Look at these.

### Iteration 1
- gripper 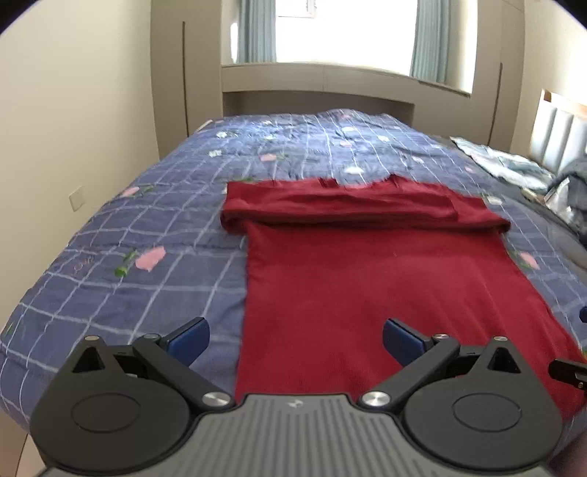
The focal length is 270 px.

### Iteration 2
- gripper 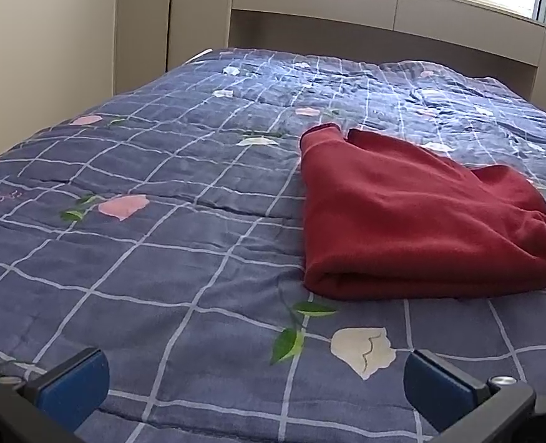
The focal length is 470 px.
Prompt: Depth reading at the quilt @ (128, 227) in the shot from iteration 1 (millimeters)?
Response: about 382 millimeters

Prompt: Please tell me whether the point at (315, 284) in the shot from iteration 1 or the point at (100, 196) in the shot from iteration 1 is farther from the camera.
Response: the point at (100, 196) in the shot from iteration 1

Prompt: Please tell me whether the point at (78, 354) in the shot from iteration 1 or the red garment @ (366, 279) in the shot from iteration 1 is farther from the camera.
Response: the red garment @ (366, 279) in the shot from iteration 1

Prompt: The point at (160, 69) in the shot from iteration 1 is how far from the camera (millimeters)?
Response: about 1405 millimeters

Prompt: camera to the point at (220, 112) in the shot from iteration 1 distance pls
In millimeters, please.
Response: about 1649 millimeters

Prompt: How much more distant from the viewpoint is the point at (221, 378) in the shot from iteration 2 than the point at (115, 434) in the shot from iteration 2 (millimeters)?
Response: about 39 millimeters

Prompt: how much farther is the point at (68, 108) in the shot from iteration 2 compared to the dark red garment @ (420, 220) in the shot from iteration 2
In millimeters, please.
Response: about 1343 millimeters

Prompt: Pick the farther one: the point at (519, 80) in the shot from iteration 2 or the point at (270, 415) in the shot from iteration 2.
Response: the point at (519, 80) in the shot from iteration 2

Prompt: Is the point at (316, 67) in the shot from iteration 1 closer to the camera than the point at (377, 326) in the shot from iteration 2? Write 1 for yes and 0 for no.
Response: 0

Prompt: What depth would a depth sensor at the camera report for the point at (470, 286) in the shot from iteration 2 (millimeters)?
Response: about 306 millimeters

